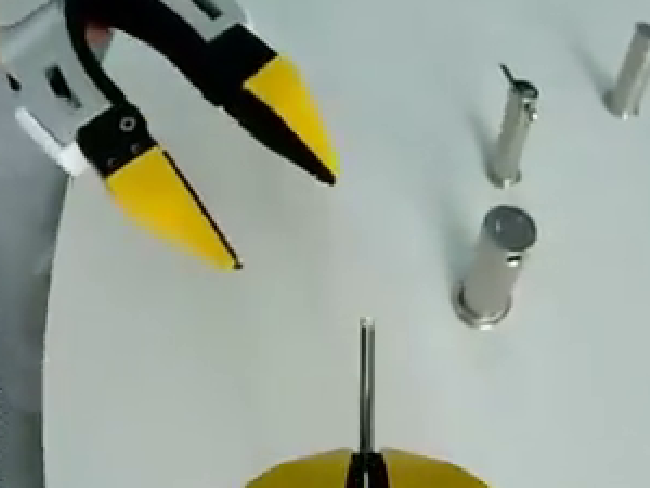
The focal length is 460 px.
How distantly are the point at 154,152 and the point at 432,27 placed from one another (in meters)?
0.25

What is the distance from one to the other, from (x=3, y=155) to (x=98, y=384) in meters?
0.19

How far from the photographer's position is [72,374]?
0.688 ft

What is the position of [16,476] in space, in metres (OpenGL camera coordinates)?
(-0.207, -0.152, -0.226)

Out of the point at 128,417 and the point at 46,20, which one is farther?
the point at 128,417

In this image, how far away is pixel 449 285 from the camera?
0.671ft

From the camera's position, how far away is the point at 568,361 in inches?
6.96

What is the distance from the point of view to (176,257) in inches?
9.29

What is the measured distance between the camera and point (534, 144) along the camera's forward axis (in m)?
0.24

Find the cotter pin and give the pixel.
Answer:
(365, 391)

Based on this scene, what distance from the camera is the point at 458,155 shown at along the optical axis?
9.53 inches

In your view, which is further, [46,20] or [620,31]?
[620,31]

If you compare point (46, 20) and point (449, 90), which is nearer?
point (46, 20)

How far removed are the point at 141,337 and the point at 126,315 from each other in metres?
0.02

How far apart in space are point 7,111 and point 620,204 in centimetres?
40.7

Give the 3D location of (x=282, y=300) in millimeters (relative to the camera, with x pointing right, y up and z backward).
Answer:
(-20, -26, -214)

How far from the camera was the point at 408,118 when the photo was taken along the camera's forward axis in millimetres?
261

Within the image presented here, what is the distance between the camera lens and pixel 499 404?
0.17 meters
